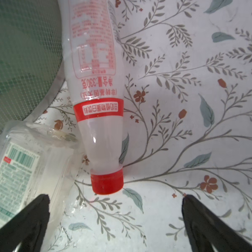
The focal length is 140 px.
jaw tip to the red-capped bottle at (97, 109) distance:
65 mm
